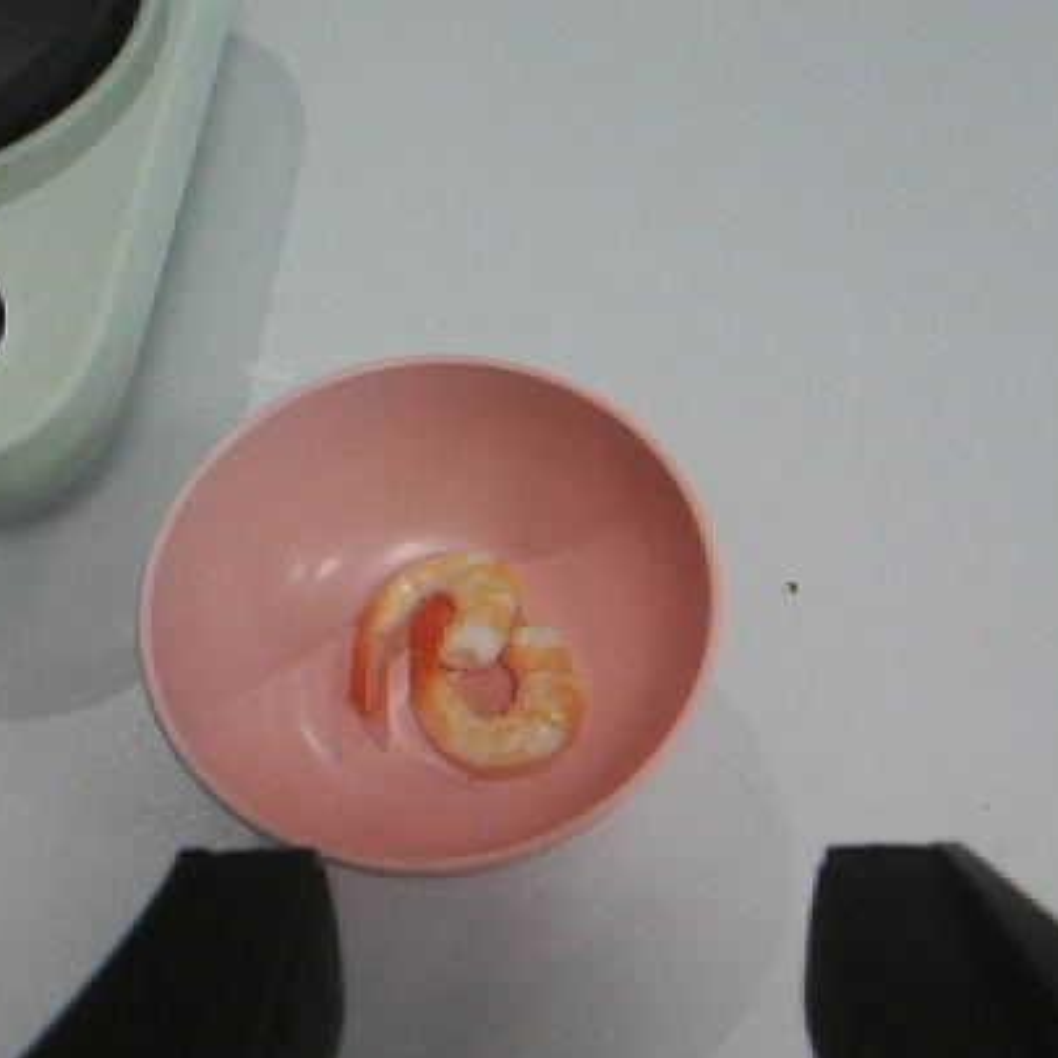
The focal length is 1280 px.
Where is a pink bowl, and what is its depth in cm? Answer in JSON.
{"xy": [390, 463], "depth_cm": 34.2}
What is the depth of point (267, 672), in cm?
33.1
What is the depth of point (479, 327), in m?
0.410
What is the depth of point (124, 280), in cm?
34.7
